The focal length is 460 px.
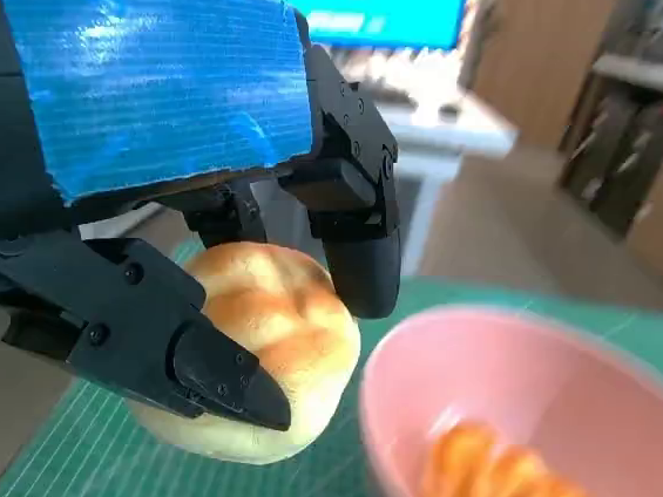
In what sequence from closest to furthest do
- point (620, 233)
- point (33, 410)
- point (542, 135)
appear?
point (33, 410) < point (620, 233) < point (542, 135)

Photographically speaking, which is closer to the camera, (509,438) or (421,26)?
(509,438)

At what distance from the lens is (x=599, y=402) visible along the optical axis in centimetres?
29.4

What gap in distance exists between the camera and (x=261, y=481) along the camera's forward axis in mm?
285

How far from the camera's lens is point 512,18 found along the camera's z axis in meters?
2.997

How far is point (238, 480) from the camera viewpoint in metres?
0.283

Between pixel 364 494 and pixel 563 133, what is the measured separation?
10.621 ft

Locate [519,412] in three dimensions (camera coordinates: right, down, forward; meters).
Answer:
(0.127, 0.111, 0.317)

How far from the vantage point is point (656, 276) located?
6.425 feet

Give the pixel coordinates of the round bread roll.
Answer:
(310, 361)

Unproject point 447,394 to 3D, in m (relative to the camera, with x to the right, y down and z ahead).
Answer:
(0.077, 0.097, 0.310)

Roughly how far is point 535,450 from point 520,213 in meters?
2.308

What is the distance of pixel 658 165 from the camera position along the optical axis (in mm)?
2076

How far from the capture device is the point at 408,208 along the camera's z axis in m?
1.321

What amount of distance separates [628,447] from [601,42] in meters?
3.125

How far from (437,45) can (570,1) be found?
2.228 meters

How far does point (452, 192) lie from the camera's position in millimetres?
2562

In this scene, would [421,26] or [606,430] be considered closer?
[606,430]
